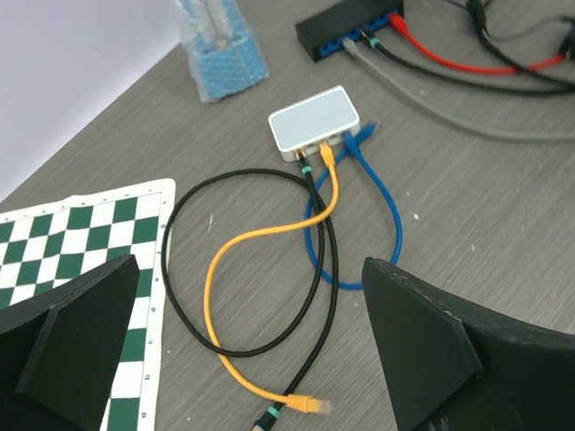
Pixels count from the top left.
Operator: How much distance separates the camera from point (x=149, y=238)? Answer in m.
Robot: 0.49 meters
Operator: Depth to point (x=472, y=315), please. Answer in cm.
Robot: 9 centimeters
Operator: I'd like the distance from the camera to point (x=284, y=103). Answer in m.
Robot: 0.54 meters
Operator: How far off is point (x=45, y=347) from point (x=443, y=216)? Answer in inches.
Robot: 16 inches
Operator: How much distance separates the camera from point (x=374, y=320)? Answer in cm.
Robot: 14 centimeters
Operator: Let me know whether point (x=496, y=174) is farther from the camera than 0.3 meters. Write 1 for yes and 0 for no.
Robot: 1
